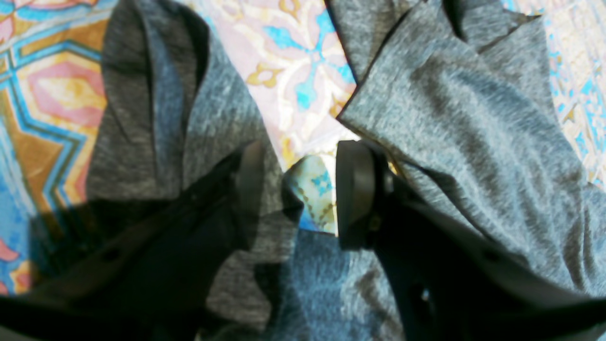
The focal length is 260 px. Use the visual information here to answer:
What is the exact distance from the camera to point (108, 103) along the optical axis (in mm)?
102

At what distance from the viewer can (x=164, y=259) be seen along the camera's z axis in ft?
0.210

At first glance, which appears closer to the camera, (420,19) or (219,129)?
(219,129)

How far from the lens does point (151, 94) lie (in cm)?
10.4

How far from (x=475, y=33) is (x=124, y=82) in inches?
9.26

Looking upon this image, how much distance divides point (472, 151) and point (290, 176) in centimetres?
13.2

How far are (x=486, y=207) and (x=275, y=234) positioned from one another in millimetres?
156

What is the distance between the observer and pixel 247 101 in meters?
0.128

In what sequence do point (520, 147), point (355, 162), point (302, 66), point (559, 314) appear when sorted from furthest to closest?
point (520, 147) > point (302, 66) > point (355, 162) > point (559, 314)

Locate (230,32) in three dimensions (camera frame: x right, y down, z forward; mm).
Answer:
(-39, -71, 130)

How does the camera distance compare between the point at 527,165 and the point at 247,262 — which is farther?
the point at 527,165

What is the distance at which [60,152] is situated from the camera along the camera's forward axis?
0.097 m

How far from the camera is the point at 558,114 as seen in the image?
254mm

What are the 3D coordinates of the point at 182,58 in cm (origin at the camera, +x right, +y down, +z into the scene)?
(-5.6, -5.1, 11.5)

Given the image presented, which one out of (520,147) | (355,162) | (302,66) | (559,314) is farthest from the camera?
(520,147)

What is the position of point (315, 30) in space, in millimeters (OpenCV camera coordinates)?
(5, -83, 150)

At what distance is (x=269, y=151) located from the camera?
5.09 inches

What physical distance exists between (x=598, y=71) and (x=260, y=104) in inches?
16.84

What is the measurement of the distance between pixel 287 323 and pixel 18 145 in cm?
12.8

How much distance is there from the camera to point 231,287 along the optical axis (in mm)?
112

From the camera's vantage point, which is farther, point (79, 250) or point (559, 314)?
point (79, 250)

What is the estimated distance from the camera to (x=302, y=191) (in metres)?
0.134

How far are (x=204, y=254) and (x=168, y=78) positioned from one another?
75 mm
